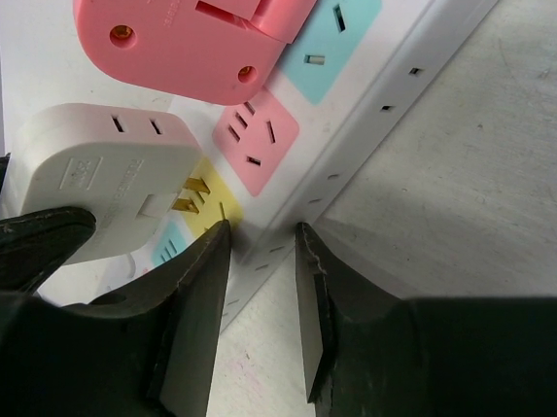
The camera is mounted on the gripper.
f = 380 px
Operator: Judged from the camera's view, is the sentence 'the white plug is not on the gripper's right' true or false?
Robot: True.
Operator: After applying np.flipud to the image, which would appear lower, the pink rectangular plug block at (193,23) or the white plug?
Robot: The pink rectangular plug block.
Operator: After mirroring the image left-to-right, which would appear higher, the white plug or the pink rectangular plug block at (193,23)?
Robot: The pink rectangular plug block.
